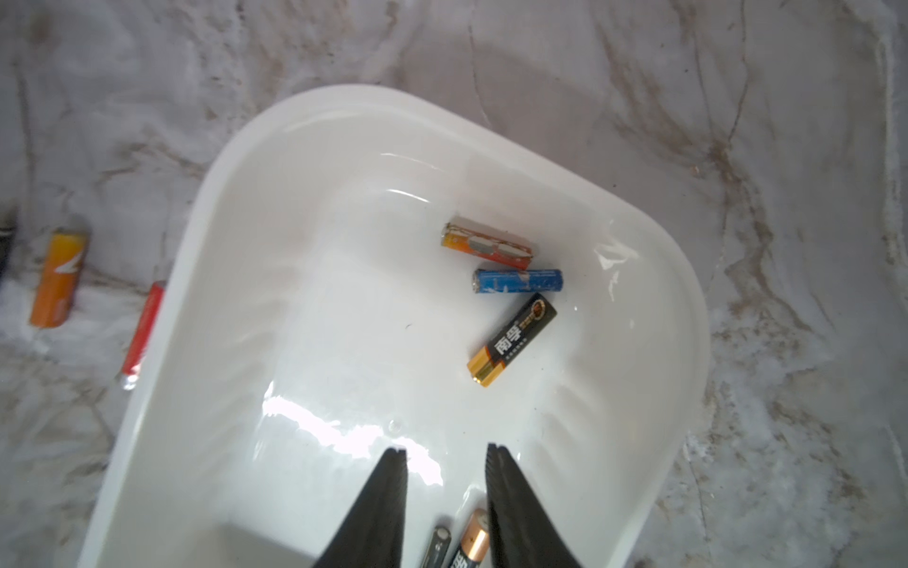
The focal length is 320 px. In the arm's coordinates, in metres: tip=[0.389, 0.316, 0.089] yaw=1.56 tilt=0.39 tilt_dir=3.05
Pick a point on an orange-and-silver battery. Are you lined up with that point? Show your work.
Orange-and-silver battery: pixel (74, 251)
Spot straight below the gripper: (445, 377)
Error right in the picture ~ -0.168 m
Error up in the picture ~ 0.059 m
Picture right, in the arm's axes = (cos(yaw), sin(yaw)) = (cos(1.56), sin(1.56)) = (0.011, 1.000)
Picture up, in the arm's axes = (-sin(yaw), cos(yaw)) = (-1.000, 0.011)
Move = error right * picture right + error up * picture up = -0.168 * (0.011, 1.000) + 0.059 * (-1.000, 0.011) = (-0.061, -0.167) m
Target = tip + move = (0.389, 0.316) + (-0.061, -0.167) = (0.328, 0.149) m
Distance to move = sqrt((-0.061)**2 + (-0.167)**2) = 0.178 m
Lined up (within 0.02 m)? 0.178 >= 0.02, so no
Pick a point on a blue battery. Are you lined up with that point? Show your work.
Blue battery: pixel (490, 280)
Spot straight below the gripper: (445, 377)
Error right in the picture ~ 0.021 m
Error up in the picture ~ 0.047 m
Picture right, in the arm's axes = (cos(yaw), sin(yaw)) = (cos(1.56), sin(1.56)) = (0.011, 1.000)
Picture up, in the arm's axes = (-sin(yaw), cos(yaw)) = (-1.000, 0.011)
Move = error right * picture right + error up * picture up = 0.021 * (0.011, 1.000) + 0.047 * (-1.000, 0.011) = (-0.047, 0.022) m
Target = tip + move = (0.389, 0.316) + (-0.047, 0.022) = (0.342, 0.338) m
Distance to move = sqrt((-0.047)**2 + 0.022**2) = 0.052 m
Lined up (within 0.02 m)? 0.052 >= 0.02, so no
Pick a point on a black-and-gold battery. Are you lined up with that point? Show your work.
Black-and-gold battery: pixel (537, 312)
Spot straight below the gripper: (445, 377)
Error right in the picture ~ 0.045 m
Error up in the picture ~ 0.033 m
Picture right, in the arm's axes = (cos(yaw), sin(yaw)) = (cos(1.56), sin(1.56)) = (0.011, 1.000)
Picture up, in the arm's axes = (-sin(yaw), cos(yaw)) = (-1.000, 0.011)
Move = error right * picture right + error up * picture up = 0.045 * (0.011, 1.000) + 0.033 * (-1.000, 0.011) = (-0.033, 0.045) m
Target = tip + move = (0.389, 0.316) + (-0.033, 0.045) = (0.356, 0.361) m
Distance to move = sqrt((-0.033)**2 + 0.045**2) = 0.056 m
Lined up (within 0.02 m)? 0.056 >= 0.02, so no
